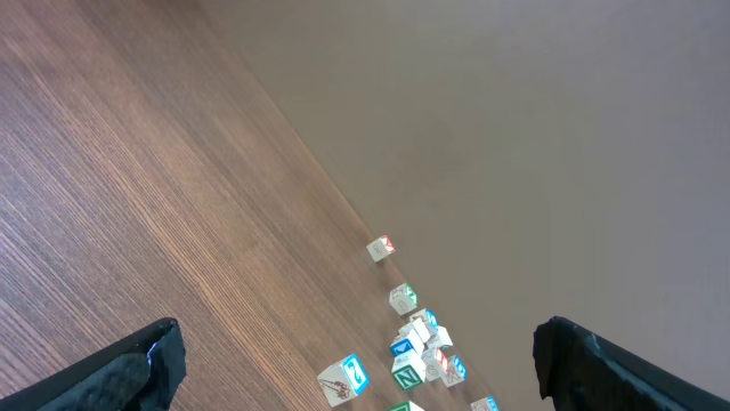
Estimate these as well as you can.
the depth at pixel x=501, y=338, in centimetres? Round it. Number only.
65
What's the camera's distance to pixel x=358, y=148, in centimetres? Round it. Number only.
62
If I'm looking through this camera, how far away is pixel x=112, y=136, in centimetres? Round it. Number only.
30
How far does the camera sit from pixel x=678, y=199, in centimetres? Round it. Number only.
53
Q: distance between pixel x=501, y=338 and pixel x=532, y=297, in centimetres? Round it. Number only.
10
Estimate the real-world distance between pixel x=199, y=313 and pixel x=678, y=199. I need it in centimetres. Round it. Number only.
64
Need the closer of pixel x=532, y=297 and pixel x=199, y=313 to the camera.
pixel x=199, y=313
